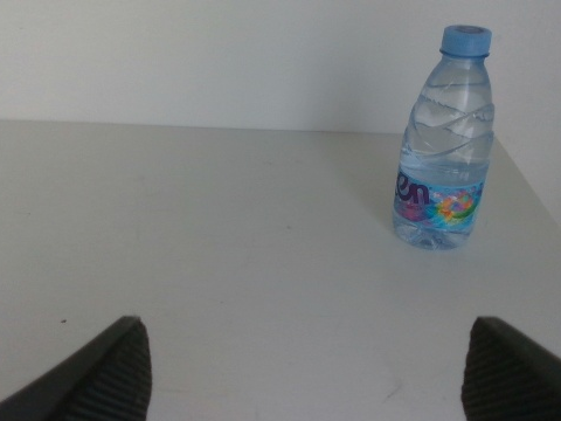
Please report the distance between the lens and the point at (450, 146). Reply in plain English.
15.1in or so.
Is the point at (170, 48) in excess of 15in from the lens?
Yes.
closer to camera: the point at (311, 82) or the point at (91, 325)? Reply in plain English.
Looks like the point at (91, 325).
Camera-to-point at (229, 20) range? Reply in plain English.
I'd say 22.4in.
